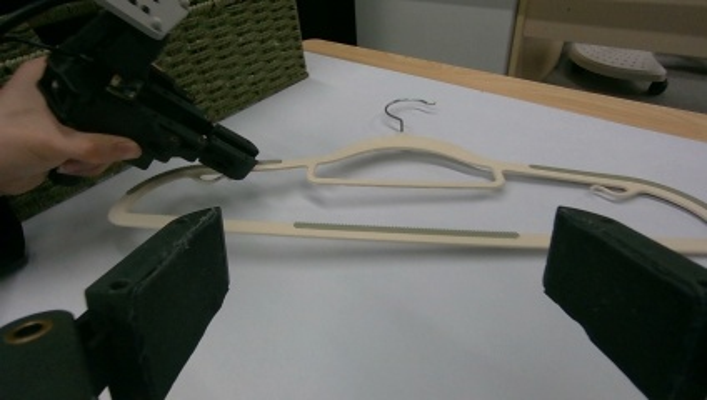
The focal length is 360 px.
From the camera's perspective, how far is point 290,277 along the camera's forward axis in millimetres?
240

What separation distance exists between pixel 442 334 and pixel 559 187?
0.516ft

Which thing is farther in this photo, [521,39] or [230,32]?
[521,39]

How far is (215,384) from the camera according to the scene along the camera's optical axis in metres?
0.192

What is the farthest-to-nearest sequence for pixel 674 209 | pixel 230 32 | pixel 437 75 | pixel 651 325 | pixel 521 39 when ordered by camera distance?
pixel 521 39 > pixel 437 75 > pixel 230 32 > pixel 674 209 > pixel 651 325

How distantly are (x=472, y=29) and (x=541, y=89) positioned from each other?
109.8 cm

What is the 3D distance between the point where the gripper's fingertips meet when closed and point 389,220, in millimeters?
159

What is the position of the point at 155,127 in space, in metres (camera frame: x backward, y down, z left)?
(-0.243, -0.049, 0.132)

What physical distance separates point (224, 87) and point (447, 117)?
251 mm

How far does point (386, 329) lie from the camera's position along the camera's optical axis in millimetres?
205

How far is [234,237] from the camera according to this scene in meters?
0.276

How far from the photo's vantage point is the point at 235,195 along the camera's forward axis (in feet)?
1.027

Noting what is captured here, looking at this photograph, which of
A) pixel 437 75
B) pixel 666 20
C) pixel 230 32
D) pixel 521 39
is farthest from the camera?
pixel 521 39

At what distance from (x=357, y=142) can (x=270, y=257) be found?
14.8cm

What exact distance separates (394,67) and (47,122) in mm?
426

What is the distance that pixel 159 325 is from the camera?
2.61 inches

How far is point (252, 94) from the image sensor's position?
44.1cm

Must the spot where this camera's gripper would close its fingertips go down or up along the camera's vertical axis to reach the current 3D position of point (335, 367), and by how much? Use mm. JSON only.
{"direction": "down", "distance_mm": 83}

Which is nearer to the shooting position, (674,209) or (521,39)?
(674,209)

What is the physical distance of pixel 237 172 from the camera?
28.6cm

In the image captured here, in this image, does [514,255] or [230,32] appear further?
[230,32]

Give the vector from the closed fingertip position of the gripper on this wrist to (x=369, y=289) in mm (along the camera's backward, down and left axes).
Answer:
(-114, 49, -1)

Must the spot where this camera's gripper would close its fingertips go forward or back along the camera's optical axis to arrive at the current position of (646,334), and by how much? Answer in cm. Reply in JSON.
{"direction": "back", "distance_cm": 4.3}

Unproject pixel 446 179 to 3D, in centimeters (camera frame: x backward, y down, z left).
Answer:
(-29.9, -1.7, -7.7)

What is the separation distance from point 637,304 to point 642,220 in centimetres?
22.2

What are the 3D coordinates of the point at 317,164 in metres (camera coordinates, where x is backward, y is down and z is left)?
(-0.326, -0.032, 0.032)

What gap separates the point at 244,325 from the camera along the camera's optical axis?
217 mm
